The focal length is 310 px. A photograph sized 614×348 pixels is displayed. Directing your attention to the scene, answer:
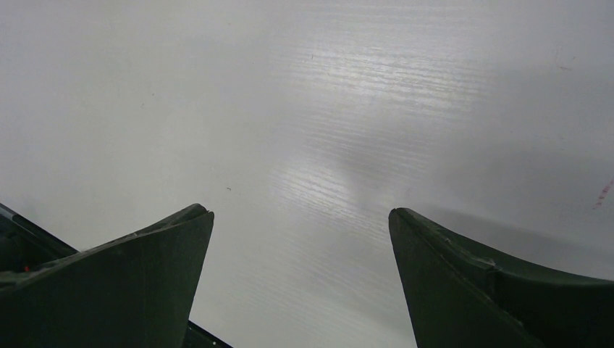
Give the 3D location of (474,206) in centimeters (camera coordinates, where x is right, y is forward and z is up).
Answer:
(10.0, 18.2, -2.0)

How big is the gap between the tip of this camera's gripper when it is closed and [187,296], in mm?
59

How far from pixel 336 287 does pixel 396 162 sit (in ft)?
0.33

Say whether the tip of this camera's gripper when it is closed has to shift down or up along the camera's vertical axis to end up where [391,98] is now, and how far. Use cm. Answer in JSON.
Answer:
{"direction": "up", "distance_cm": 6.5}

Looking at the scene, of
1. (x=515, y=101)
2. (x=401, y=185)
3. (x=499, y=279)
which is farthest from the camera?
(x=401, y=185)

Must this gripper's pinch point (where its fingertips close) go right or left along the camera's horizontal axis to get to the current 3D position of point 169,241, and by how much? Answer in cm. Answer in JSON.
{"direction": "left", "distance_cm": 4.3}

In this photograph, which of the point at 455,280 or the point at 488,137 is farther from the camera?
the point at 488,137

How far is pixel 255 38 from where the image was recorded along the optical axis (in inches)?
9.24

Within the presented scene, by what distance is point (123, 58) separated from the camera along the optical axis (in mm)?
301

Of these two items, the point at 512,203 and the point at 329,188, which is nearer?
the point at 512,203

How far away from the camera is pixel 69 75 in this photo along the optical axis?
0.34m

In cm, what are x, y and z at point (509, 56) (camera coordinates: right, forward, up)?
(11.1, 16.7, 6.3)

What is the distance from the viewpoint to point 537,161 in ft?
0.55

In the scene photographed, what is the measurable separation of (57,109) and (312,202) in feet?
1.10

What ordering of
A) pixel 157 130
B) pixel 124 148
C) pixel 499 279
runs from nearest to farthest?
pixel 499 279 < pixel 157 130 < pixel 124 148

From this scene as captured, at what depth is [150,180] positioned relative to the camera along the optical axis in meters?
0.30

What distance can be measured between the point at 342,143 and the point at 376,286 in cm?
10.1

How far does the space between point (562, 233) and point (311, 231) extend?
0.489 feet

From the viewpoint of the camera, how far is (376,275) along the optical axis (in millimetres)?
214

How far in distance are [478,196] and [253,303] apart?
193mm

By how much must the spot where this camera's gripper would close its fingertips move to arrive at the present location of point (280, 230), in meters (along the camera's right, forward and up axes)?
(-0.016, 0.095, -0.027)

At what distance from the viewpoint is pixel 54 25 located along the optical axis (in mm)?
344

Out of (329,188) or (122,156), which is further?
(122,156)

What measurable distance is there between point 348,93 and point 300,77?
0.04 m

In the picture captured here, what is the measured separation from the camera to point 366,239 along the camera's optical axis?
214 mm

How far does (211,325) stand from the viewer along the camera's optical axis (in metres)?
0.29

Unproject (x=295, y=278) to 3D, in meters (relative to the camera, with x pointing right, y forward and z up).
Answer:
(-0.007, 0.243, -0.082)
